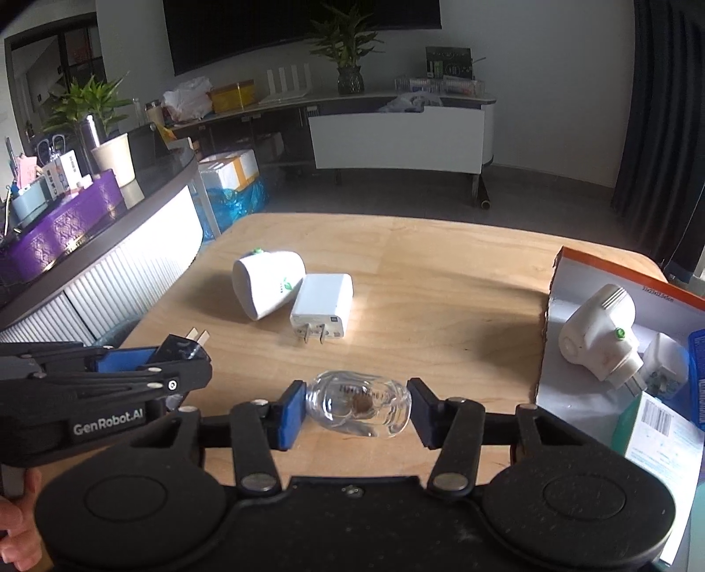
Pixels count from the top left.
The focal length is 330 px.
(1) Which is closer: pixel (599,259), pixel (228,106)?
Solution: Pixel (599,259).
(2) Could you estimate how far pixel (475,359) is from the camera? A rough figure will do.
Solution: 9 inches.
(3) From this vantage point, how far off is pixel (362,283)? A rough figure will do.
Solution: 12 inches.
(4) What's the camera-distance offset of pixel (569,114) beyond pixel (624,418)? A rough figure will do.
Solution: 34 inches.
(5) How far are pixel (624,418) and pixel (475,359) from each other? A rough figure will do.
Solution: 5 inches.
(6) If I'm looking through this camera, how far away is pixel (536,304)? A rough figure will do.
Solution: 10 inches.
